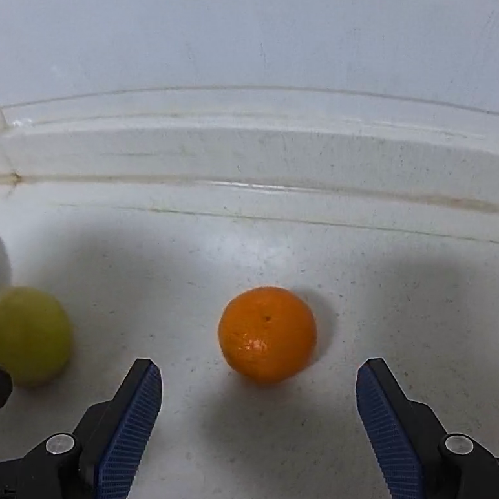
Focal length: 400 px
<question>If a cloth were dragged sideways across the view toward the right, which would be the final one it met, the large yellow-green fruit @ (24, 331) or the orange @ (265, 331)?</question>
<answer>the orange</answer>
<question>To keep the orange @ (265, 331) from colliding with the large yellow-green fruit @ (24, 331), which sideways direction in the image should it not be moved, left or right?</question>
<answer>left</answer>
